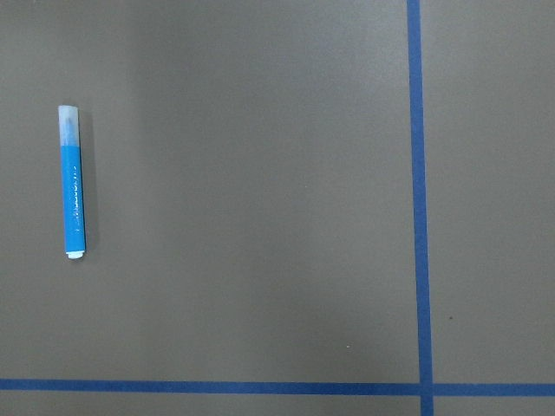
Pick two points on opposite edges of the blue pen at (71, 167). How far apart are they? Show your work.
True span ≈ 13.4 cm
Endpoints: (68, 105), (76, 258)
Apparent span = √((76 - 68)² + (258 - 105)²) = 153 px
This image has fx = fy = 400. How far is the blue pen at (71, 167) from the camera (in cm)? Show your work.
Depth = focal length · true span / apparent span = 400 · 13.4 / 153 = 35.0 cm
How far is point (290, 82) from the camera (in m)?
0.339
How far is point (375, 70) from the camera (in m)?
0.331
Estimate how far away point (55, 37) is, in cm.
36.4
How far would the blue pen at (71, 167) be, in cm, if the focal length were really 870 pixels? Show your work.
Depth = focal length · true span / apparent span = 870 · 13.4 / 153 = 76.2 cm
